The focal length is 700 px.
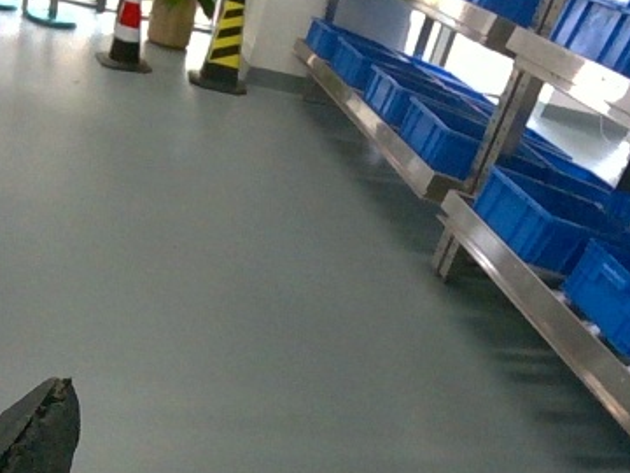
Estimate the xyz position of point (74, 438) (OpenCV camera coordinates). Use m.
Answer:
(-0.036, 0.030, 0.103)

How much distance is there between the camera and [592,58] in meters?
1.887

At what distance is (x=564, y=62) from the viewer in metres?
1.928

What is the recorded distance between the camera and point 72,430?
0.326ft

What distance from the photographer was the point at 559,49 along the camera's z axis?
195.9 cm

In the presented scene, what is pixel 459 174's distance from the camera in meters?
2.578

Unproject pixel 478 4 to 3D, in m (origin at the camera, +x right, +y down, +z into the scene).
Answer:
(0.542, -0.774, 2.370)

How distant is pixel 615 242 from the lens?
2075mm

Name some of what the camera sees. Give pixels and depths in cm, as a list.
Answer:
- shelf [615,104]: 173.2 cm

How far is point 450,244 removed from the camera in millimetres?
2577

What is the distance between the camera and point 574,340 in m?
1.791
